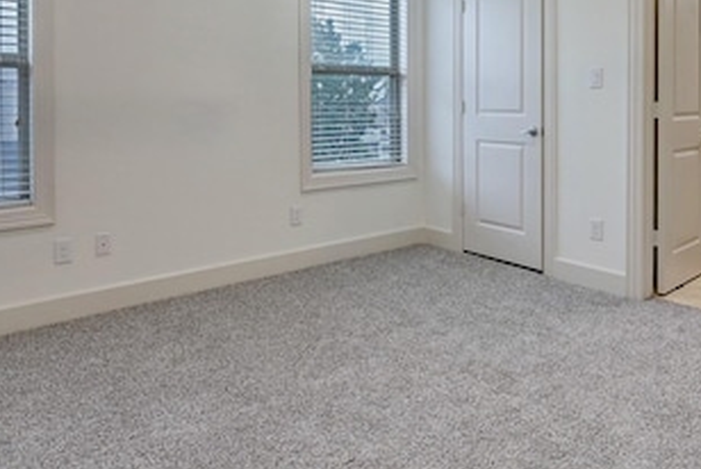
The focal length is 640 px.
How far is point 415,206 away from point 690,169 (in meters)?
1.99

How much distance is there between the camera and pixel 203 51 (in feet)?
12.4

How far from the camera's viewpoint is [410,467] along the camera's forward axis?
7.04 feet

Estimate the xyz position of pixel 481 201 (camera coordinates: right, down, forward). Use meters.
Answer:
(0.95, -0.26, 4.61)

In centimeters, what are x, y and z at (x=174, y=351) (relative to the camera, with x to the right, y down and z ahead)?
(-80, 51, 312)

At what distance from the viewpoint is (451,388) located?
2.68m

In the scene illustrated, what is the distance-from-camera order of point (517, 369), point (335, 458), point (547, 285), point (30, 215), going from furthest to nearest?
point (547, 285)
point (30, 215)
point (517, 369)
point (335, 458)

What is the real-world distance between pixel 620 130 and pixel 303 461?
2.59 meters

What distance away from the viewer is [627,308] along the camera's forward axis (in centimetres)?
357

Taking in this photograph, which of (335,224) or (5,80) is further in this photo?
(335,224)

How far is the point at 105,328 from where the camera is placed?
344 cm

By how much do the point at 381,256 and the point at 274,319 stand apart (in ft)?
4.63

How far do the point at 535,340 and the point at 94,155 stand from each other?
97.3 inches

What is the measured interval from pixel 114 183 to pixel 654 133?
10.1ft

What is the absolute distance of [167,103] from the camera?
3.70 m

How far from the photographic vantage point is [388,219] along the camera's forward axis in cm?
488

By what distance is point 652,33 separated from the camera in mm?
3451

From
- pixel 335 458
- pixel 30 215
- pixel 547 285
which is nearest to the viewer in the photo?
pixel 335 458

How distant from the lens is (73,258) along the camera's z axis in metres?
3.55

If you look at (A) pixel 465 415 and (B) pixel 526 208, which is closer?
(A) pixel 465 415

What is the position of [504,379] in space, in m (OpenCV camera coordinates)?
(0.64, 0.58, 2.75)

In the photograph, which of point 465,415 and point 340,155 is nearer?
point 465,415

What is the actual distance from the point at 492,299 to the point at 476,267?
668mm
